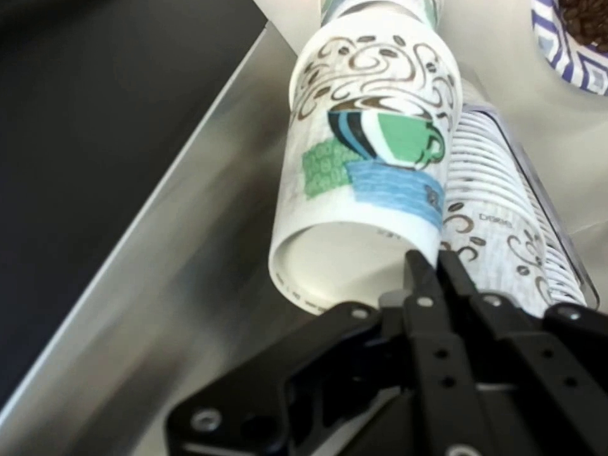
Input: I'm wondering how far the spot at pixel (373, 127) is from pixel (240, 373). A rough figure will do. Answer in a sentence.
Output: The distance is about 10 cm.
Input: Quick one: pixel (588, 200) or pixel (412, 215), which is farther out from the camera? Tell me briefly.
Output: Pixel (588, 200).
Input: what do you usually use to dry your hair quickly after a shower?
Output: a hair dryer
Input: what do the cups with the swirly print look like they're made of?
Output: paper
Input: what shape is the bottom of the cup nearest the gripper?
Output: the bottom of the cup is round.
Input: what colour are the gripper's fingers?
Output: the gripper's fingers are black.
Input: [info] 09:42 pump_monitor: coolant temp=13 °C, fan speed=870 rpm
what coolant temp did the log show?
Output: the log showed a coolant temp of 13 °c.
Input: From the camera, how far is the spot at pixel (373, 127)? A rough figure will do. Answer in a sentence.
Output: Its depth is about 17 cm.
